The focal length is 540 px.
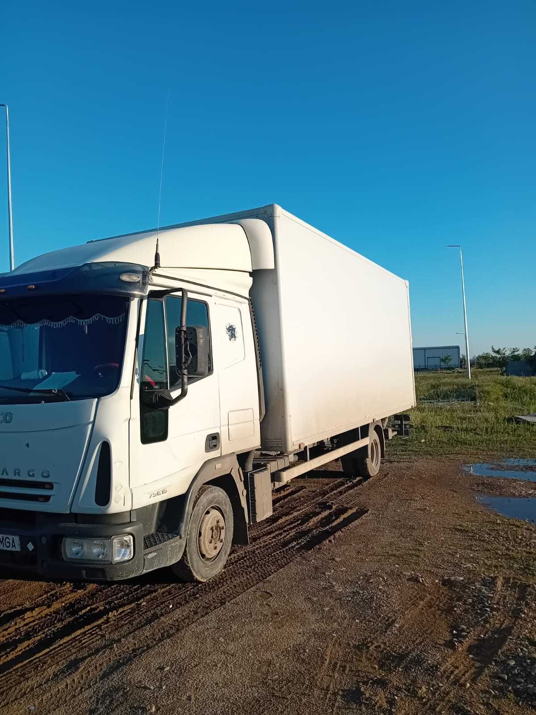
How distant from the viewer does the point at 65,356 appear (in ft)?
13.9

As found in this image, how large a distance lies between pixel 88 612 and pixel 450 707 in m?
2.93

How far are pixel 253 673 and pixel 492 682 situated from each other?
1523 mm

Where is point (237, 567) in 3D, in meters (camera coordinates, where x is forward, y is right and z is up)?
(5.61, -0.31, -2.17)

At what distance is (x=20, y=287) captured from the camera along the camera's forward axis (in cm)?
434

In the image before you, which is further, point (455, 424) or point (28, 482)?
point (455, 424)

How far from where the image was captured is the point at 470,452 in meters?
13.2

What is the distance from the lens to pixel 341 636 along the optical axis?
4070mm

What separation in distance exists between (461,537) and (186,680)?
414 cm

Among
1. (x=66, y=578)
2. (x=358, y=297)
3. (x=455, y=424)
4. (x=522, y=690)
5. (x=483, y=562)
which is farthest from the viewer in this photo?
(x=455, y=424)

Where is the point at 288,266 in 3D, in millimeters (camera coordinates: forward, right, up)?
(6312, 242, 1060)

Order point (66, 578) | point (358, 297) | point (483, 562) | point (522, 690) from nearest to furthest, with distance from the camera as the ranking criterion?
point (522, 690) < point (66, 578) < point (483, 562) < point (358, 297)

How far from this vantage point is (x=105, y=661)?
3748 mm

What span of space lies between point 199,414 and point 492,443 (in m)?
11.6

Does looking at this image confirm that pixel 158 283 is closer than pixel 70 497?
No

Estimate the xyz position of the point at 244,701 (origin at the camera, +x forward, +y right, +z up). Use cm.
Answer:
(328, -14, -208)

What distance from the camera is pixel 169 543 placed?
4.28 m

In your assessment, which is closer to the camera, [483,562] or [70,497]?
[70,497]

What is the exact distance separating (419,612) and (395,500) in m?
4.17

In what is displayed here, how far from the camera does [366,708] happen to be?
10.4 feet

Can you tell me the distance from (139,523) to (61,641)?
105 cm

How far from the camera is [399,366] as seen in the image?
1170 cm

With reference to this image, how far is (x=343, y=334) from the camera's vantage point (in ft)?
26.7
